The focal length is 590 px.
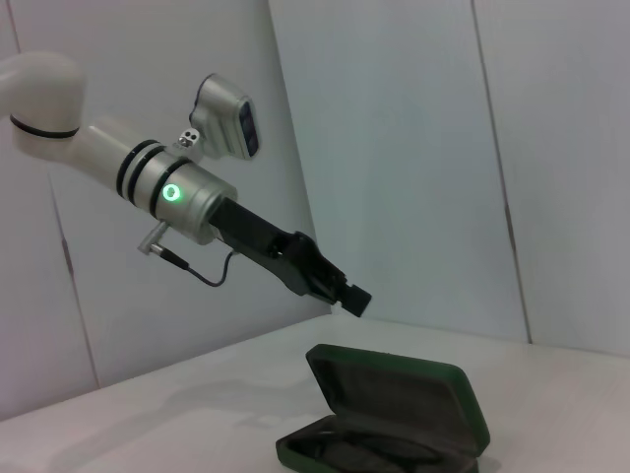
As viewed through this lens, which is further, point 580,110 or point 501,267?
point 501,267

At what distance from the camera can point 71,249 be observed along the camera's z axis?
78.0 cm

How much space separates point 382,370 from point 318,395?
0.221 m

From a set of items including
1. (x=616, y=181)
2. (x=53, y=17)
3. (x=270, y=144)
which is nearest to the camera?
(x=616, y=181)

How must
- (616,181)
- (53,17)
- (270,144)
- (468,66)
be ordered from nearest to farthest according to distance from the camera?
(616,181)
(468,66)
(53,17)
(270,144)

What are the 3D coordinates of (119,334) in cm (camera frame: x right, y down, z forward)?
(-27.5, 13.1, 81.7)

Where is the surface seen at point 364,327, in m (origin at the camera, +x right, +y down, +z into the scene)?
(0.061, 0.128, 0.854)

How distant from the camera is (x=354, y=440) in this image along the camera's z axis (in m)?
0.448

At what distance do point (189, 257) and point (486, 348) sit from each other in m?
0.435

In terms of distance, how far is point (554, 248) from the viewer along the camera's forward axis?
594 millimetres

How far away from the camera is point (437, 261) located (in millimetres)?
737

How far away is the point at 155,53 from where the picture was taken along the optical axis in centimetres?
83.5

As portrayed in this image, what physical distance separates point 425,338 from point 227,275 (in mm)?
322

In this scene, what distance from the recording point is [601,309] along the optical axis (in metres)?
0.569

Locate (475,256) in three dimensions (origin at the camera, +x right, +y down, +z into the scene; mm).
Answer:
(176, 21, 682)

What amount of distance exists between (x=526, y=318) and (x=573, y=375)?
105 mm

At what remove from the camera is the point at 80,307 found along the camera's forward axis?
0.788 meters

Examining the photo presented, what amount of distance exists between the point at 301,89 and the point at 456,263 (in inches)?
14.51

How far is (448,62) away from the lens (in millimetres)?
649

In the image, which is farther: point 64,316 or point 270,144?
point 270,144

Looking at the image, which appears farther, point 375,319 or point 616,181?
point 375,319

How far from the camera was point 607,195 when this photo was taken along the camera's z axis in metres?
0.534

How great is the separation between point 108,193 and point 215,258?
0.178 meters
